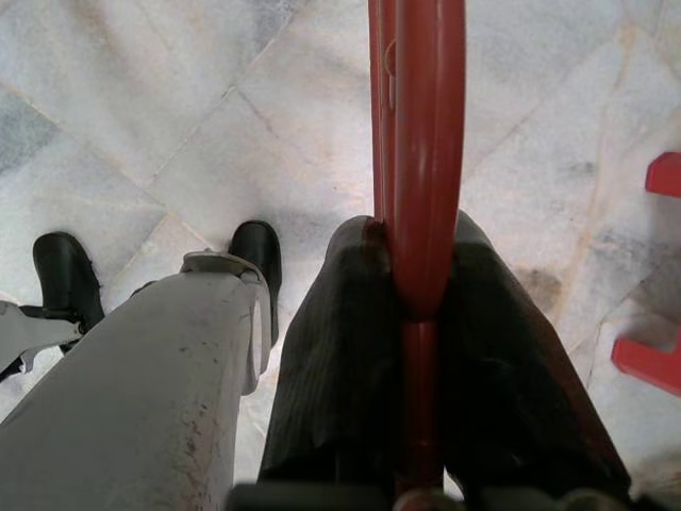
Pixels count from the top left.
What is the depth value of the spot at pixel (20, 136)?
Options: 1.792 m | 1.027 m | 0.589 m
0.589 m
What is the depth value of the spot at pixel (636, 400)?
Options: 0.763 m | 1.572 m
0.763 m
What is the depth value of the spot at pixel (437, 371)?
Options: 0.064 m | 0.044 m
0.064 m
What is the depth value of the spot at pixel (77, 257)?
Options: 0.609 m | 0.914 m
0.609 m
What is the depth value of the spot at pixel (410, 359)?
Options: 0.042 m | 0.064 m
0.064 m
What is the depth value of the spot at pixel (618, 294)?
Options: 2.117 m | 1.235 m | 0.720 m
0.720 m
